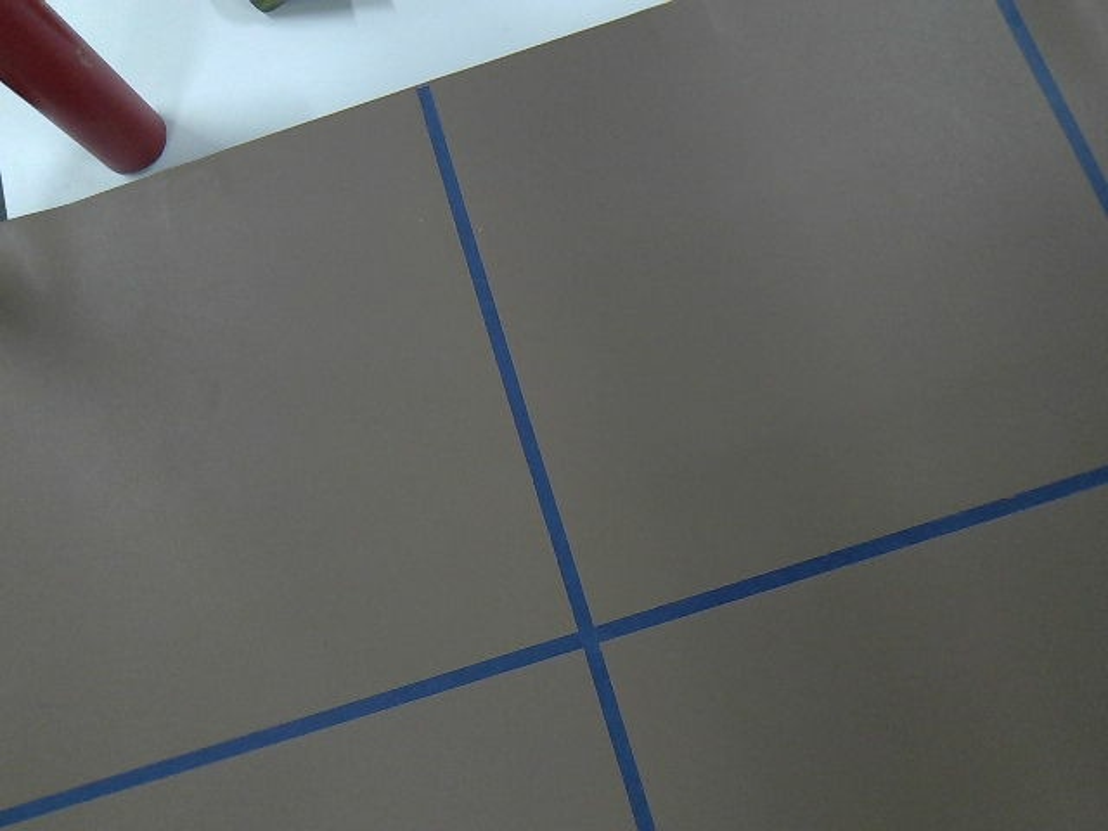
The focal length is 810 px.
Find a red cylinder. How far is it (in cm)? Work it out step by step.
Location: (47, 64)
Opposite edges: (46, 113), (100, 57)
Apparent size = √((100 - 46)² + (113 - 57)²) = 78 px
Actual size ≈ 6.0 cm
Depth = focal length · actual size / apparent size = 810 · 6.0 / 78 = 62.3 cm
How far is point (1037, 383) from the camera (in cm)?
49.6
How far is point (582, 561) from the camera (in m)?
0.500
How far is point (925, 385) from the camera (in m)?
0.502
